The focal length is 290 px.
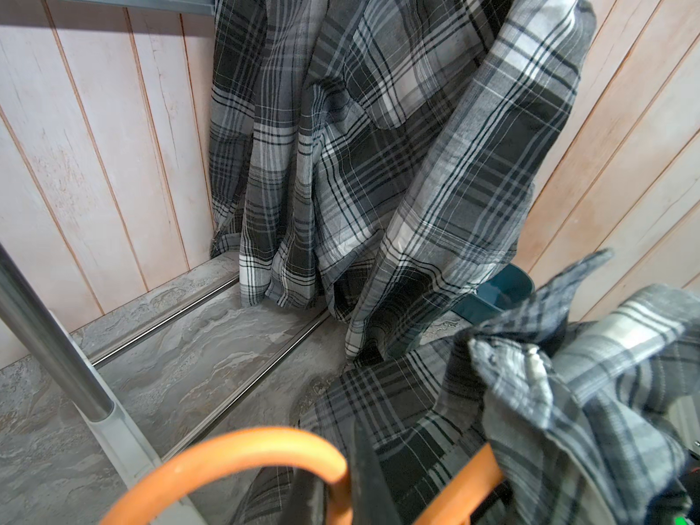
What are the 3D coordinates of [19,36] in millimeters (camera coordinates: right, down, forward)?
(-303, -194, 259)

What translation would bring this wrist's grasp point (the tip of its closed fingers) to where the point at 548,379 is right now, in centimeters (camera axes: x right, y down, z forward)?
(6.9, -1.6, 0.4)

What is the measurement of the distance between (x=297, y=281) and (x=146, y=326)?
23.9 centimetres

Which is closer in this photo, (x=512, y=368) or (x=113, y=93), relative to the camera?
(x=512, y=368)

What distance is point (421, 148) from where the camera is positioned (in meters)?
0.279

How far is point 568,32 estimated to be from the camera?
181 mm

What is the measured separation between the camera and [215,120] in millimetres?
409

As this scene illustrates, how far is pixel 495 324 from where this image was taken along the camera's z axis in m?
0.117

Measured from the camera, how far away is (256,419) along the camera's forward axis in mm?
359

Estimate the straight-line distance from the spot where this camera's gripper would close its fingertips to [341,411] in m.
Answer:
0.174

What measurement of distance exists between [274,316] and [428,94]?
0.364m

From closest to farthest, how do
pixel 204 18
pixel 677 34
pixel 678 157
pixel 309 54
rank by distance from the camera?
pixel 309 54
pixel 204 18
pixel 677 34
pixel 678 157

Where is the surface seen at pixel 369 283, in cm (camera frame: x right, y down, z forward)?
(2.0, 2.3, 33.5)

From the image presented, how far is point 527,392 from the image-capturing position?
0.097 metres

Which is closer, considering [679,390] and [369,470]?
[369,470]

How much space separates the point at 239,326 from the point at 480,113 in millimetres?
403

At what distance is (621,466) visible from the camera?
0.297ft

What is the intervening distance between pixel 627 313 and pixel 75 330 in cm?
57.6

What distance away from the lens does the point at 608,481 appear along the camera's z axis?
8.8cm

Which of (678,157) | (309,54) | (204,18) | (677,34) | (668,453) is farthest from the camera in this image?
(678,157)

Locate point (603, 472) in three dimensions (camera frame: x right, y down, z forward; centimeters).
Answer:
(7.3, 5.7, 8.7)

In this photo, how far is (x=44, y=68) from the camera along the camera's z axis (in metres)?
0.280

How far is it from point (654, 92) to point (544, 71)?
0.447 m

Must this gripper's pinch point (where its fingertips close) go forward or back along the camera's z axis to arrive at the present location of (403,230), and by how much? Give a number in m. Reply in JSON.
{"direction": "forward", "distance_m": 0.182}

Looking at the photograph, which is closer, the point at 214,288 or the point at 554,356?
the point at 554,356

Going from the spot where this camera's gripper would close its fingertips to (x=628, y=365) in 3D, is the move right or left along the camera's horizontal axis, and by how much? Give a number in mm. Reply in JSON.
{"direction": "right", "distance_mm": 99}

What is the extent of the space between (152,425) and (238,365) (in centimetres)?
11.3
